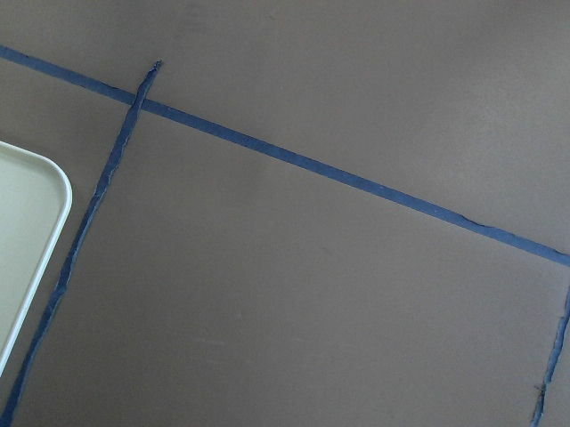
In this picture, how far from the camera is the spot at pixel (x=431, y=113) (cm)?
Roughly 36 centimetres.
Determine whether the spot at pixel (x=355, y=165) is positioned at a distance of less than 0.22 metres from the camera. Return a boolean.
False
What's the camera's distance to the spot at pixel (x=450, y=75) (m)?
Roughly 0.36 metres.
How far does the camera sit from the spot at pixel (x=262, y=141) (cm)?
Roughly 35 centimetres.
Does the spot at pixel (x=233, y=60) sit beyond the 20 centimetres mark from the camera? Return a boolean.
True
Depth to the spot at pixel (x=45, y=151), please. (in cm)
Roughly 34 centimetres.
